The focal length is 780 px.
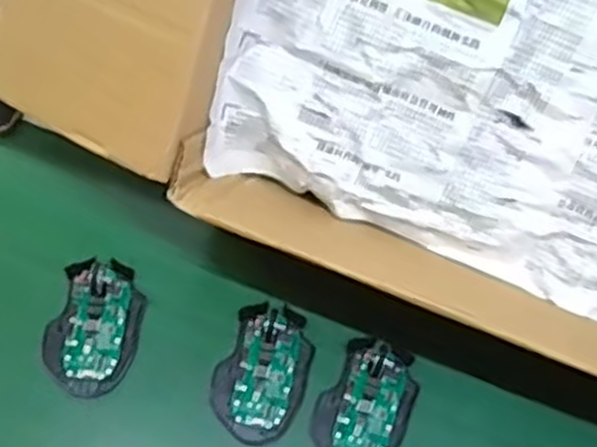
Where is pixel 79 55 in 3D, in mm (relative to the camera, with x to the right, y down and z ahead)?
(-153, -116, 564)

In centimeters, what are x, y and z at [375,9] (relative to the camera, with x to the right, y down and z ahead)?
(5.4, -14.9, 56.8)

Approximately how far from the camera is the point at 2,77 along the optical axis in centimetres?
59.5

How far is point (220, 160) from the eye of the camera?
0.631 meters

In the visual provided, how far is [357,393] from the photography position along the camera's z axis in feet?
2.027

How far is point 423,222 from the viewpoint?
611 mm

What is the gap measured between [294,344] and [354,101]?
0.202 m

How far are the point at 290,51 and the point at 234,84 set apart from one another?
0.048 m

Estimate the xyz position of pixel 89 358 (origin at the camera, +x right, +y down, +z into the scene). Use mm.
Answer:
(-169, 110, 621)

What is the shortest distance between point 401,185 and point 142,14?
222 millimetres

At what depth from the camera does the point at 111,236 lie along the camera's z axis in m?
0.702

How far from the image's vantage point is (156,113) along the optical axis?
539 millimetres

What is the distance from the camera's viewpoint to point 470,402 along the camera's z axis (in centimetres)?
63.6

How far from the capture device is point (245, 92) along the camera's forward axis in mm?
601

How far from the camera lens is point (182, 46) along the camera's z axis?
20.84 inches

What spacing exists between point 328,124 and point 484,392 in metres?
0.258
